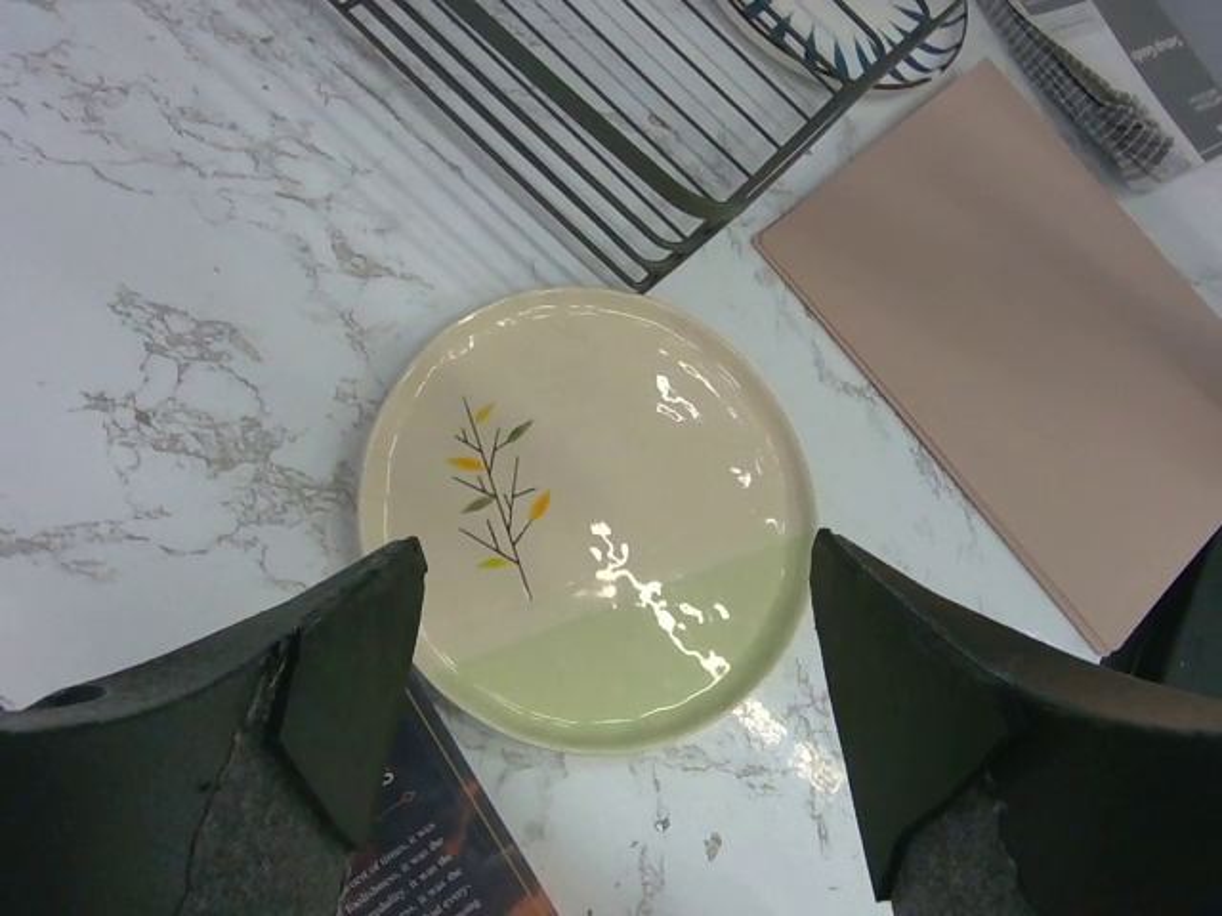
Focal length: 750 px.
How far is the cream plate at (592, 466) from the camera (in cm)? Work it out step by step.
Real size: about 21.0 cm
Opposite edges: (493, 306), (688, 731)
Size in pixels = sqrt((688 - 493)^2 + (731 - 306)^2) = 468 px
Depth = focal length * real size / size in pixels = 750 * 21.0 / 468 = 33.7 cm
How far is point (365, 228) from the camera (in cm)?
34.9
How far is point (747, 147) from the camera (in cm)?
43.3
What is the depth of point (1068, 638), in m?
0.41
